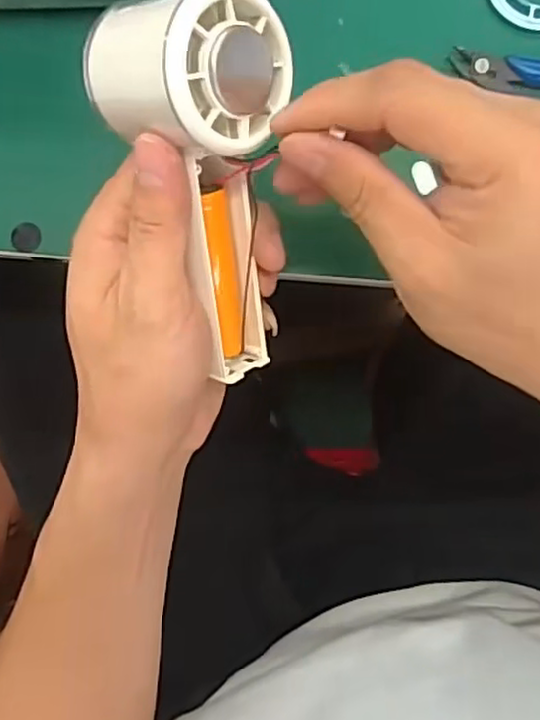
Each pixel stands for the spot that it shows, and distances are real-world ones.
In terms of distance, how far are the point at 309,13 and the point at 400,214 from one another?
0.185 meters

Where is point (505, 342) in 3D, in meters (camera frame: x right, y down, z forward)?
(0.086, -0.008, 0.241)

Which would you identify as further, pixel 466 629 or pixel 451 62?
pixel 466 629

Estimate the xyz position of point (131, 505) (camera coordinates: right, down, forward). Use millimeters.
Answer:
(-57, 59, 293)

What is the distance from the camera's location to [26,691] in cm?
32.0

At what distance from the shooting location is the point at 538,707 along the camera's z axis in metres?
0.305

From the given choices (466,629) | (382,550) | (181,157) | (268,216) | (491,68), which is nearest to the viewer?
(181,157)

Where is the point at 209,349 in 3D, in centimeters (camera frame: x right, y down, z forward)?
(-2.4, -0.6, 27.6)

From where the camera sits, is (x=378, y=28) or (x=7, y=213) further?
(x=7, y=213)

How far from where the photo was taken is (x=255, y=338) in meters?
0.297

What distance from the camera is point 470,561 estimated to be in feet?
1.548

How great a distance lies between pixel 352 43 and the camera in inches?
13.60

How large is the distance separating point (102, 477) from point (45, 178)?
0.198 metres

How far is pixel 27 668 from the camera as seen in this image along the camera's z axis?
31.9 cm

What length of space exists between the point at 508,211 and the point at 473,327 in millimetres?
48

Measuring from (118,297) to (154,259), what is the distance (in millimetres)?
21

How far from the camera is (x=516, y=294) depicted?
0.731ft

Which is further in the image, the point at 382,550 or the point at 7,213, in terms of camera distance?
the point at 382,550

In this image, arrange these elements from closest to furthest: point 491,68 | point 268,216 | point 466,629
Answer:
1. point 268,216
2. point 491,68
3. point 466,629

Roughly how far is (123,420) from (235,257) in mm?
80

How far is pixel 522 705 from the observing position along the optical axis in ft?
1.014

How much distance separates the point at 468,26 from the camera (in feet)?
1.093

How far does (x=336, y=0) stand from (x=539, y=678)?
351 mm
